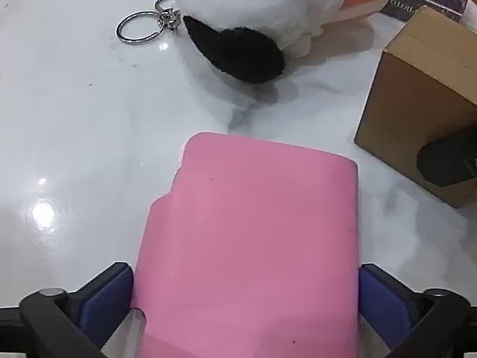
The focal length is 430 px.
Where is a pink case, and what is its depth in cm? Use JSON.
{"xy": [253, 263], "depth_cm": 13.4}
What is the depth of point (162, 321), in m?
0.12
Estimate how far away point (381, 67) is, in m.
0.15
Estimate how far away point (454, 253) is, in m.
0.17
